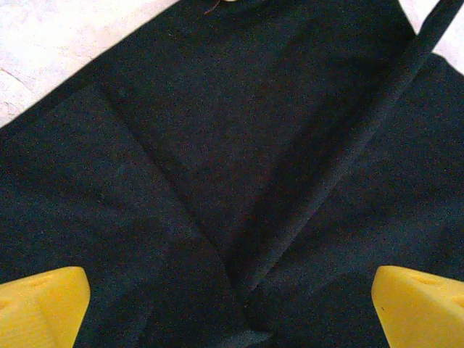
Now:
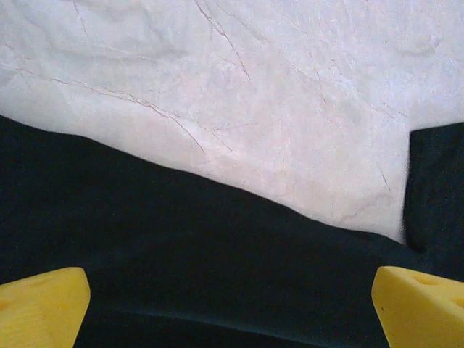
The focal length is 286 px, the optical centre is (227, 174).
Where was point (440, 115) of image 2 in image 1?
out of view
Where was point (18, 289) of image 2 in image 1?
on the gripper
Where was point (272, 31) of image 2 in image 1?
out of view
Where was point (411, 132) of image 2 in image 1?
out of view
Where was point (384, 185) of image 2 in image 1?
out of view
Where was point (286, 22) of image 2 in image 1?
out of view
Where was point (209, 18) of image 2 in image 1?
out of view
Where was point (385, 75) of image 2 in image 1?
out of view
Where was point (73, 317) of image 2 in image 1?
on the gripper
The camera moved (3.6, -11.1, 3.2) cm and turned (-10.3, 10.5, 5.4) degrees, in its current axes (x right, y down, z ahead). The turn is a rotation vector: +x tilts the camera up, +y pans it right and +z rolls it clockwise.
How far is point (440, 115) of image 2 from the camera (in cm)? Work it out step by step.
In image 1: out of view, so can't triangulate
Depth by eye ≈ 26.3 cm
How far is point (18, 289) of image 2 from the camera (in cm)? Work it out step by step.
In image 1: it moves with the camera, so can't triangulate
Depth by eye ≈ 7.3 cm
